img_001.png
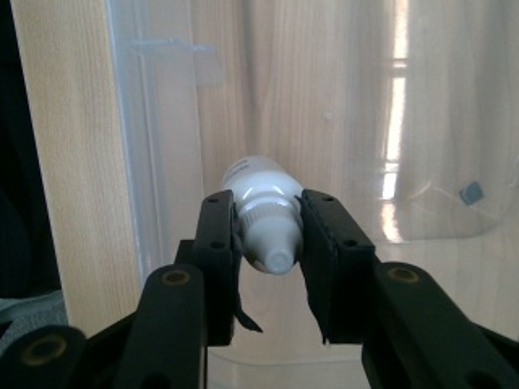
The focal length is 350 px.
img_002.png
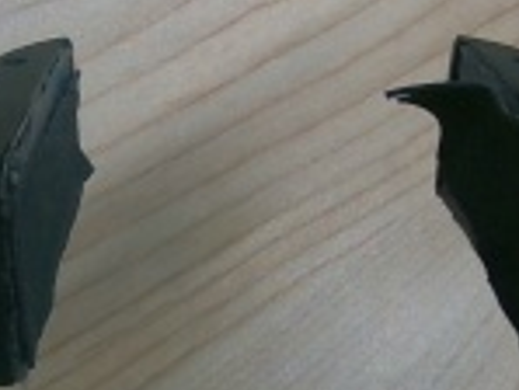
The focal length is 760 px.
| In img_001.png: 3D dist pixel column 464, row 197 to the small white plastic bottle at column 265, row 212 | 15.4 centimeters |
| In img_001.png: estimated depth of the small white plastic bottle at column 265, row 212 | 9.6 centimeters |
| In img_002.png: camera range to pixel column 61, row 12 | 13.4 centimeters |
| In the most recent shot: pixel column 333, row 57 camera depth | 14.5 centimeters |
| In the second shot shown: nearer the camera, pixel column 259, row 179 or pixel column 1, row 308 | Pixel column 1, row 308 |
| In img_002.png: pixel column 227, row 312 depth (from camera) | 13.7 centimeters |
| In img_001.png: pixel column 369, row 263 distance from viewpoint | 7.5 centimeters |
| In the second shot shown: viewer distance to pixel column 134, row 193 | 13.4 centimeters |
